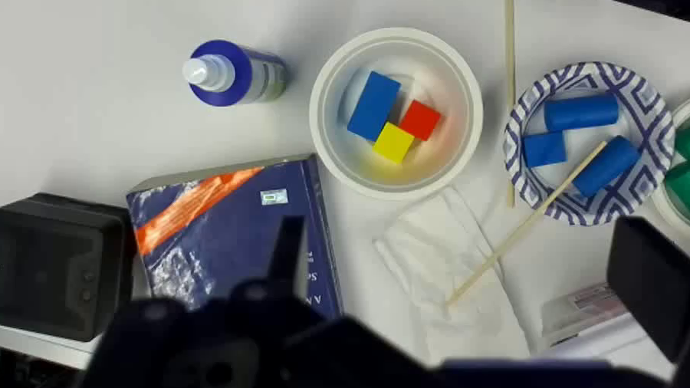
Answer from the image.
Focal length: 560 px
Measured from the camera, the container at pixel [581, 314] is 49 cm away.
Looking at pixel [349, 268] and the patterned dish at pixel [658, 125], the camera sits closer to the patterned dish at pixel [658, 125].
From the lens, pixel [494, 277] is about 56 cm away.
